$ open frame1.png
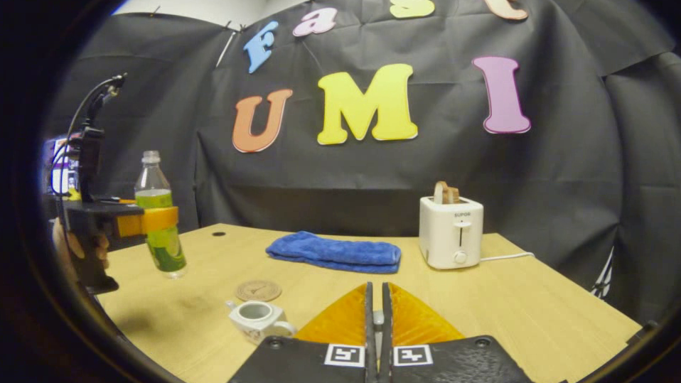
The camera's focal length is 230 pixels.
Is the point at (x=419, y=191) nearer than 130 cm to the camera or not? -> Yes
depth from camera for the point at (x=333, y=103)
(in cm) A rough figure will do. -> 77 cm
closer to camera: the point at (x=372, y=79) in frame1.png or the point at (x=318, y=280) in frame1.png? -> The point at (x=318, y=280) in frame1.png
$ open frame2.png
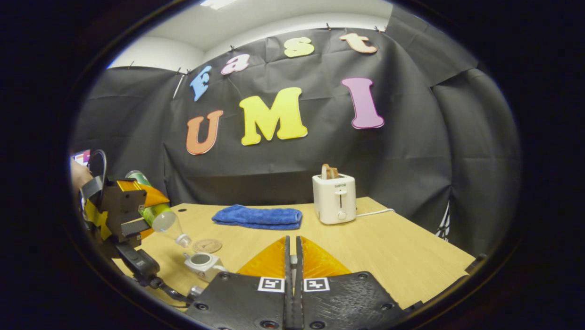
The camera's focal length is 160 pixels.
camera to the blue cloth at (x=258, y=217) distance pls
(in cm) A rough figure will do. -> 50 cm
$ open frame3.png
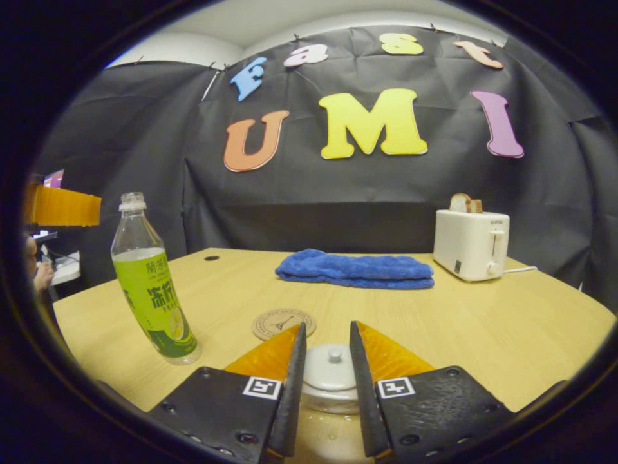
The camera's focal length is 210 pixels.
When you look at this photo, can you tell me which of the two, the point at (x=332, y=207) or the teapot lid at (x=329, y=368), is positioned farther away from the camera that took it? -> The point at (x=332, y=207)
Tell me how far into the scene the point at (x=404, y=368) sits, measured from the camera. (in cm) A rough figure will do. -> 7 cm
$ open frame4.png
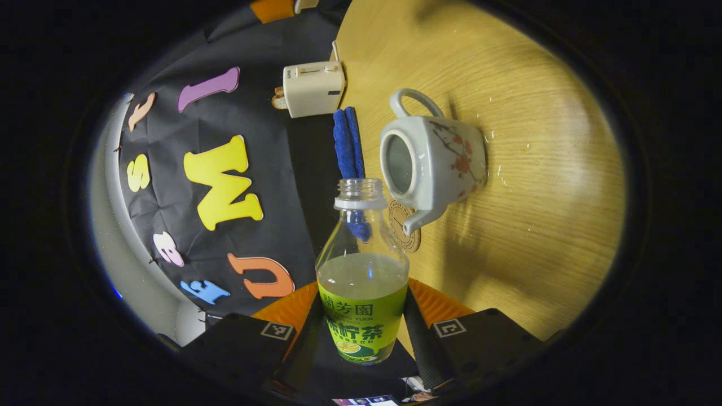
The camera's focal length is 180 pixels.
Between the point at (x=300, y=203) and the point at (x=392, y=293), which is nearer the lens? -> The point at (x=392, y=293)
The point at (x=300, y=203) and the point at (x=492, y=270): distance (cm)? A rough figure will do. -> 58 cm
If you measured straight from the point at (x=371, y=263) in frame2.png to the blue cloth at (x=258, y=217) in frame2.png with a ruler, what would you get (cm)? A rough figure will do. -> 40 cm
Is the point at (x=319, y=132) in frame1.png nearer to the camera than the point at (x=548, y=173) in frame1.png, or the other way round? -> The point at (x=548, y=173) in frame1.png
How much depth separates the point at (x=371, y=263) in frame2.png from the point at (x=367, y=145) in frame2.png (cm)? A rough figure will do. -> 40 cm
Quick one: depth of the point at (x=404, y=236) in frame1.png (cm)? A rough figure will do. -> 71 cm
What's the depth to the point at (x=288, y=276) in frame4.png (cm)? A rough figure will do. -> 65 cm
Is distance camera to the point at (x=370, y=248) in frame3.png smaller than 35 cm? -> No
